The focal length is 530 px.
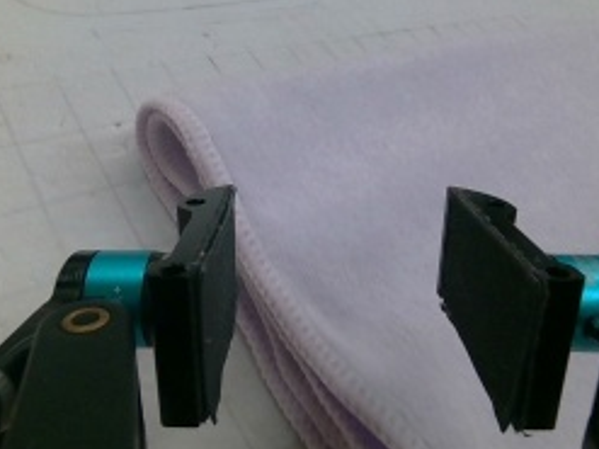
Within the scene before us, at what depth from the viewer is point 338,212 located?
0.559 feet

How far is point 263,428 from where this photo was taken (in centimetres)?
13.0

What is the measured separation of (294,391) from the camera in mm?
133

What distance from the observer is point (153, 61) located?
0.191m

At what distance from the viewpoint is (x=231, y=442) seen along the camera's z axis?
12.6 centimetres

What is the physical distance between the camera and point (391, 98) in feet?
0.715

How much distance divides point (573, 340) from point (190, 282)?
0.180 feet

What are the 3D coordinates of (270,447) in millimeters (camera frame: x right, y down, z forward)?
(-7, 54, 128)

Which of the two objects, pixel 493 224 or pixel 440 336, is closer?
pixel 493 224

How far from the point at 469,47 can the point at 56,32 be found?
19.5 centimetres

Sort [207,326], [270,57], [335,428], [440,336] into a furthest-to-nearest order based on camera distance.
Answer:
[270,57], [440,336], [335,428], [207,326]

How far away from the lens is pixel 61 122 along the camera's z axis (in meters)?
0.161

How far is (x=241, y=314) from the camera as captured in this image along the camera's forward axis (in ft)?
0.430

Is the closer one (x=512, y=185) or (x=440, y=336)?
(x=440, y=336)

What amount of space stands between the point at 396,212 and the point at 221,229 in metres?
0.105

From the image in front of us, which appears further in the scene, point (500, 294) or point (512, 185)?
point (512, 185)

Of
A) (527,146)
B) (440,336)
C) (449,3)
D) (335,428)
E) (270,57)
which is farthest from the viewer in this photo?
(449,3)

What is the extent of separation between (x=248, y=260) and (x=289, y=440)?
0.048m

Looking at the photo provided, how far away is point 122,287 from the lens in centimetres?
7.5

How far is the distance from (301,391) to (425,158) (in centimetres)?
11.0

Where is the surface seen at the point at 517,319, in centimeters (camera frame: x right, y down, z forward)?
(3.1, 1.4, 7.7)

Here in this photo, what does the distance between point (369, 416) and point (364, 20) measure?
0.709 ft

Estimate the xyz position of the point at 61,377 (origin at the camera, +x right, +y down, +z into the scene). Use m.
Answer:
(-0.026, 0.016, 0.056)
